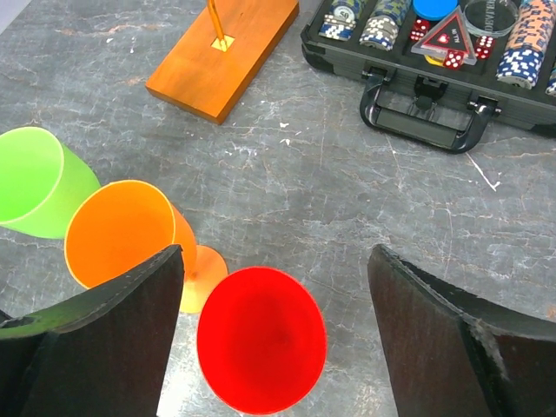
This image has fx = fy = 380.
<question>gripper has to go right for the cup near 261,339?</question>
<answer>no</answer>
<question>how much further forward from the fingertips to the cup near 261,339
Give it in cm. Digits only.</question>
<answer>1.1</answer>
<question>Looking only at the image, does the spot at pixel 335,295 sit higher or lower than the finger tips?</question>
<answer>lower</answer>
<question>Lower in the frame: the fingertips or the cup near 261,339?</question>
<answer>the cup near 261,339</answer>
